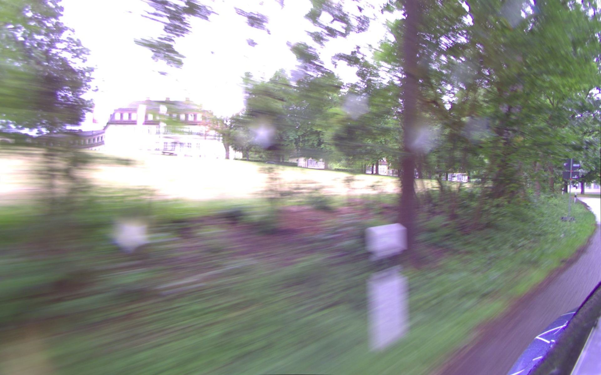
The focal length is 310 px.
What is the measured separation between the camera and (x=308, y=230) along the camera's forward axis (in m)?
6.84

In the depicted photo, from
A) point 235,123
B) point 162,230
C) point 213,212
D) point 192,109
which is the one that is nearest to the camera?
point 162,230

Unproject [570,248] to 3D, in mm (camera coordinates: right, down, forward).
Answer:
(6547, 1498, 7433)

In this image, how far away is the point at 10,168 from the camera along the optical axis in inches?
489

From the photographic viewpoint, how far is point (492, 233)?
8.58 meters

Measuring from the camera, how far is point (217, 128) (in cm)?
665

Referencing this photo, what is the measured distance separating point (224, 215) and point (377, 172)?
17.9 ft

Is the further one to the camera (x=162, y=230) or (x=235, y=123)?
(x=235, y=123)

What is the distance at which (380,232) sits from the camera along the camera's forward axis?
7.28 m

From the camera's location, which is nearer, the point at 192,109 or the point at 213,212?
the point at 213,212

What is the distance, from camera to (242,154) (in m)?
7.80

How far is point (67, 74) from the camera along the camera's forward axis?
3.07m

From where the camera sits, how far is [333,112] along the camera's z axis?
15.4 ft

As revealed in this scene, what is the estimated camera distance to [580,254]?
23.1ft

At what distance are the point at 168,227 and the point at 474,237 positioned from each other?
708cm

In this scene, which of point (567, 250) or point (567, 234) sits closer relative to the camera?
point (567, 250)

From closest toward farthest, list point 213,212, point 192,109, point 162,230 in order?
1. point 162,230
2. point 213,212
3. point 192,109

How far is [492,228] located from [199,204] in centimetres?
840

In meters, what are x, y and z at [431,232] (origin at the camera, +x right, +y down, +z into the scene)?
(3.26, 1.13, 7.49)

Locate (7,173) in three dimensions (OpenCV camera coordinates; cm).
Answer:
(-1040, -36, 1119)

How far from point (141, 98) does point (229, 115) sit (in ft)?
6.79

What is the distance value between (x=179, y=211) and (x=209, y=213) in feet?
3.30

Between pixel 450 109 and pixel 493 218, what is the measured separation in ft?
11.9
